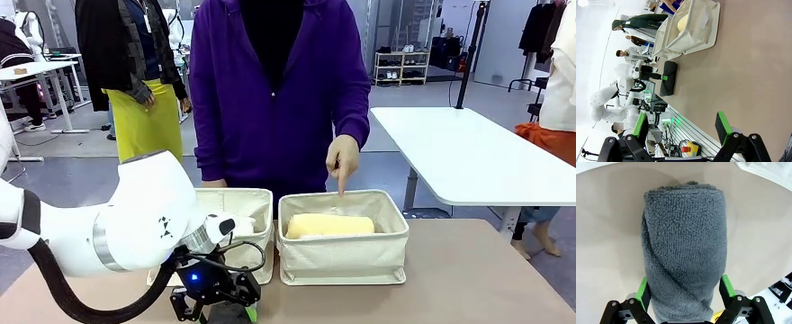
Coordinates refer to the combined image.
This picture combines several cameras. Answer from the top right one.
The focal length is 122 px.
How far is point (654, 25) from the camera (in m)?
1.814
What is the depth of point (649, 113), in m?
1.004
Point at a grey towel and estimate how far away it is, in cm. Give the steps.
Location: (668, 79)
Edges: (665, 96), (671, 61)
Span in the image = sqrt((671 - 665)^2 + (96 - 61)^2) = 36 px
Real span ≈ 21.0 cm
Distance from the camera = focal length * real span / span in the image = 122 * 21.0 / 36 = 71.2 cm
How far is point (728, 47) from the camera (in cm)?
37.6
